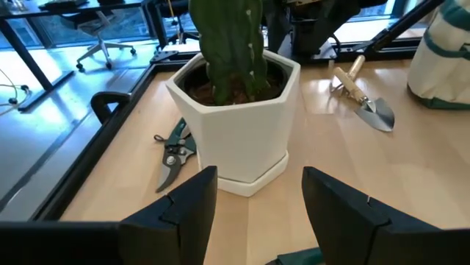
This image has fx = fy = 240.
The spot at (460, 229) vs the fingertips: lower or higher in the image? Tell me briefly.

The spot at (460, 229) is lower in the image.

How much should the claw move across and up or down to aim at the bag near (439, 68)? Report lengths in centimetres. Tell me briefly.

Jog 28.6 cm to the right and 2.9 cm up.

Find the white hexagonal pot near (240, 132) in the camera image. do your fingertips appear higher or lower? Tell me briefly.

In the camera image, the fingertips appear lower than the white hexagonal pot near (240, 132).

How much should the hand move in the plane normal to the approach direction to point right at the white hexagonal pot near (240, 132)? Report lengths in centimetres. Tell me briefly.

It's 0.7 cm to the left and 2.2 cm down.

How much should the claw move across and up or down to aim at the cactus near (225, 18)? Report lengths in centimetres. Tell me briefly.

Jog 2.0 cm to the left and 7.9 cm up.

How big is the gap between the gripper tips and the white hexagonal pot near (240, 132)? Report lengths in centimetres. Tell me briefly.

Around 12.5 cm, I'd say.

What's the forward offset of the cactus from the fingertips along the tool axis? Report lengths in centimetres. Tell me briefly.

It's 12.8 cm.

